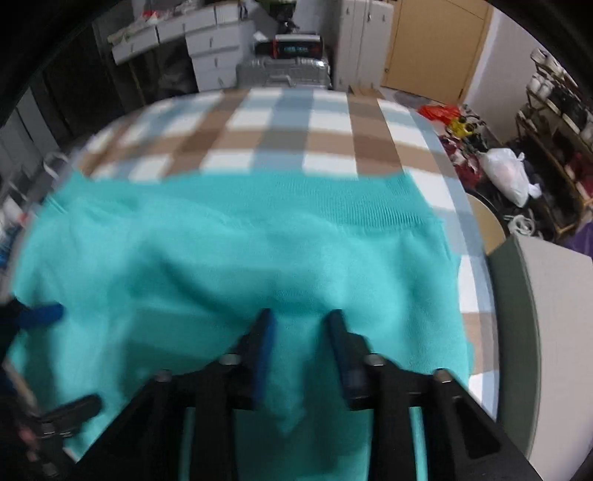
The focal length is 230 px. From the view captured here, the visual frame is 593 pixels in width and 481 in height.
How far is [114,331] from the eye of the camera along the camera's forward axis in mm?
117

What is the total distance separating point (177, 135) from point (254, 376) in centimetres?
33.0

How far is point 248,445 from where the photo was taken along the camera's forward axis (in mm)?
98

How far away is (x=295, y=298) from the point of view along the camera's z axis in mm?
128

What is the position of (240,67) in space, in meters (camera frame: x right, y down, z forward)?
(-0.281, -0.825, 0.732)

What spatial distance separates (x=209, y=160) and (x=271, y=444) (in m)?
0.272

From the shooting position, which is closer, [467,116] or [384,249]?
[384,249]

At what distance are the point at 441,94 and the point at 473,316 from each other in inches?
72.65

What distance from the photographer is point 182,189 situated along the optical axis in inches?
7.48

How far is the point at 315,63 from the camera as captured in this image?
0.709m

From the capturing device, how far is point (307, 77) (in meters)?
0.771

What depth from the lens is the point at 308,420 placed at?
0.105 metres

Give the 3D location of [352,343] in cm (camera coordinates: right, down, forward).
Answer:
(2.1, 3.8, 9.0)

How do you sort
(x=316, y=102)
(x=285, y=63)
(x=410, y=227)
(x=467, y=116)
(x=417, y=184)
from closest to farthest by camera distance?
1. (x=410, y=227)
2. (x=417, y=184)
3. (x=316, y=102)
4. (x=285, y=63)
5. (x=467, y=116)

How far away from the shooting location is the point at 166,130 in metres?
0.271

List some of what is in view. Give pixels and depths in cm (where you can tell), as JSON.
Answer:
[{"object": "white plastic bag", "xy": [507, 174]}, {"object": "wooden door", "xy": [433, 44]}, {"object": "silver suitcase", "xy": [285, 70], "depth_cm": 74.1}, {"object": "checked table", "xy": [288, 125], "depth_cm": 26.6}, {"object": "sweatshirt", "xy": [222, 251], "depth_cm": 14.0}, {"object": "grey box", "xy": [548, 325]}]

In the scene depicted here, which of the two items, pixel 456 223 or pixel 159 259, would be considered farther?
pixel 456 223

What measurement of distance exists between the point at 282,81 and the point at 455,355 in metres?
1.078
